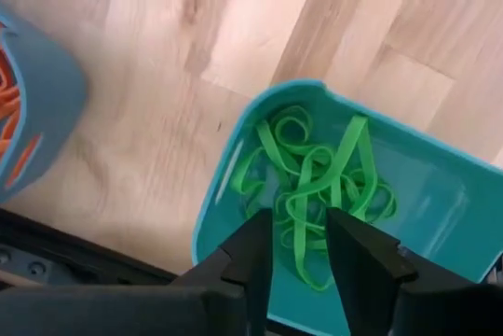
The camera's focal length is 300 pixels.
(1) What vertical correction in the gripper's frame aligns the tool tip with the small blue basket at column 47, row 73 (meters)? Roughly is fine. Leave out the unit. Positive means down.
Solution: -0.05
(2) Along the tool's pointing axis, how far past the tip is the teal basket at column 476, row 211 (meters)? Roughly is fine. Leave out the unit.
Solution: 0.06
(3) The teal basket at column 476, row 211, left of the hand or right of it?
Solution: right
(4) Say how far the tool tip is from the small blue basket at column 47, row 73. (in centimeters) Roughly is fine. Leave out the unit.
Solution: 13
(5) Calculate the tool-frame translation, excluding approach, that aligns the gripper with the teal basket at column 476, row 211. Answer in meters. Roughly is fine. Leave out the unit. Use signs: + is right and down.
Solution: (0.11, 0.03)
